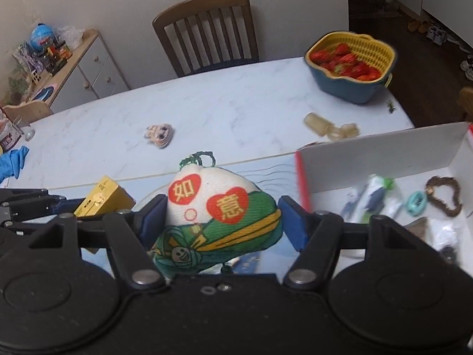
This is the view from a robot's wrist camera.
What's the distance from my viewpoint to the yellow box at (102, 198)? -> 22cm
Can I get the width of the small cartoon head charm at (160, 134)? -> 6cm
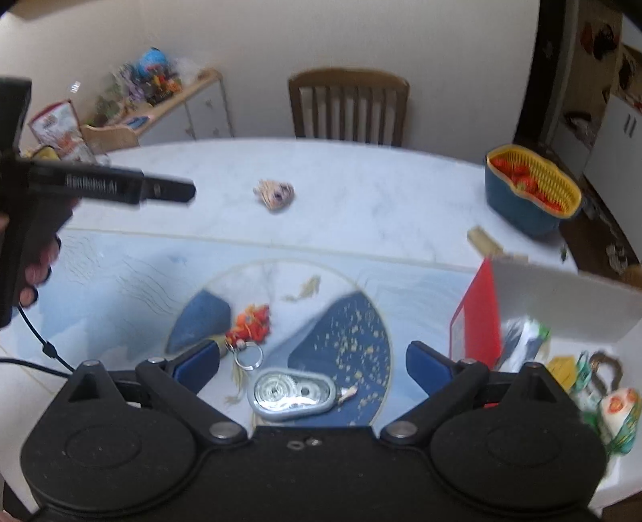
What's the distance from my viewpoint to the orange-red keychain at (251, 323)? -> 31cm
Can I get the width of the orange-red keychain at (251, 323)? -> 4cm
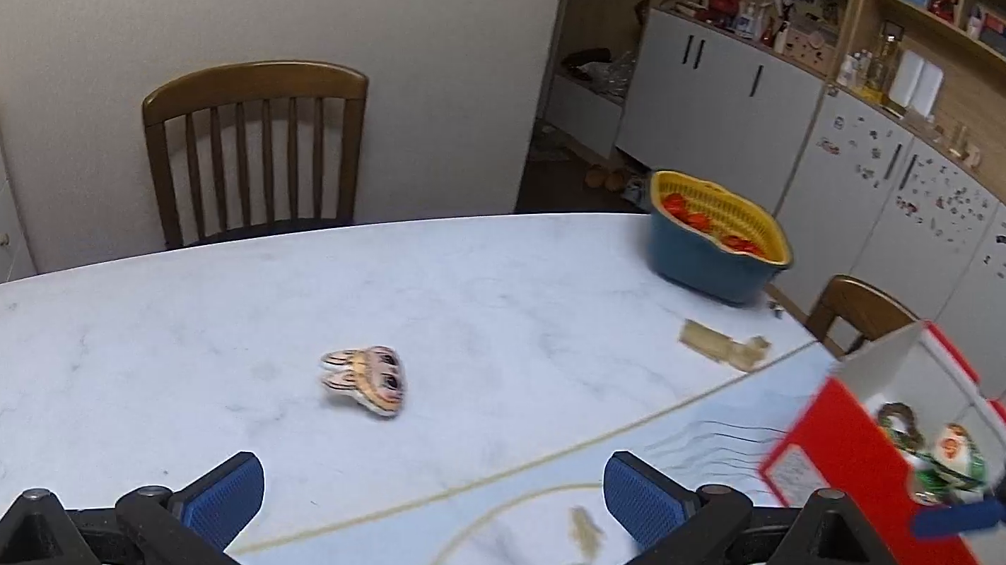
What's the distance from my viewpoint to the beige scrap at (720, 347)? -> 45cm
